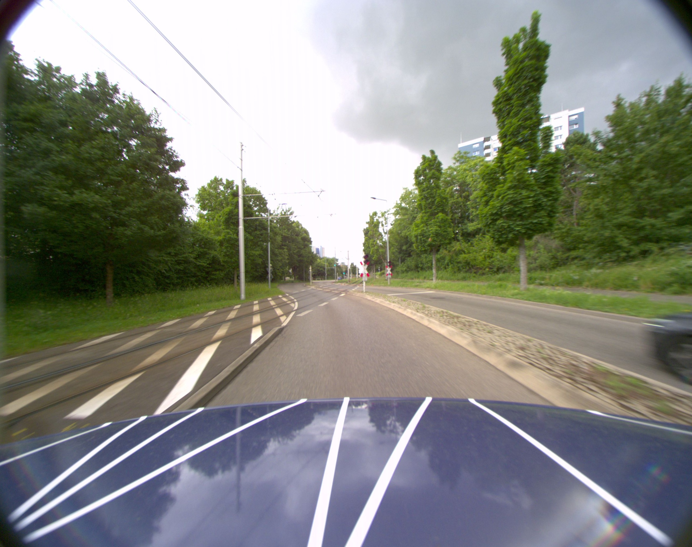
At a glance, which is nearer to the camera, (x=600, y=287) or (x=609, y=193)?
(x=600, y=287)

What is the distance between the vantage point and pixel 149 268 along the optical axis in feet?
58.0

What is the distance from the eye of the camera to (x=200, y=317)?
10395mm

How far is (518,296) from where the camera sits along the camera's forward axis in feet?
37.7

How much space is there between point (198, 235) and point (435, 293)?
79.8ft

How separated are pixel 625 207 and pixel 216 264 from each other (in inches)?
1227

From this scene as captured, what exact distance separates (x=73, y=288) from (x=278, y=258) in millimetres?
31638

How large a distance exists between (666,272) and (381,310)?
11.8 metres

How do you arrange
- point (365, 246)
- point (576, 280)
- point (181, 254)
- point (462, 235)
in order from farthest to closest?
point (365, 246) > point (462, 235) > point (181, 254) > point (576, 280)

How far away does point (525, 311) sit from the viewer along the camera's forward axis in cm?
914

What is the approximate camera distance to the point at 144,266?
55.7ft

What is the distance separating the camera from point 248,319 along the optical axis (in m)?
9.63

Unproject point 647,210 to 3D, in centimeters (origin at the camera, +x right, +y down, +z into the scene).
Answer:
(1749, -382, 1415)

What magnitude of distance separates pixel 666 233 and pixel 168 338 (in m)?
21.1

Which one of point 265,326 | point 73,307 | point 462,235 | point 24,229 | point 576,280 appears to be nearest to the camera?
point 265,326

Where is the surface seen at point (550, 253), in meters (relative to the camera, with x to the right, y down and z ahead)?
(14.62, -1.66, 17.52)

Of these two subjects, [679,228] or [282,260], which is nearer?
[679,228]

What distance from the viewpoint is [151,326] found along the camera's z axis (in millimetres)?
8466

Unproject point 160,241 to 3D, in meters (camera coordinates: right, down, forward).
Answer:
(-8.68, -1.63, 11.27)

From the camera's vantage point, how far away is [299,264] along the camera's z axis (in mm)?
63849

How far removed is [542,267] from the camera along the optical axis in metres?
17.4

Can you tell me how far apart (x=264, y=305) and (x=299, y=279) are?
4914 centimetres

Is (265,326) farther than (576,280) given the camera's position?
No
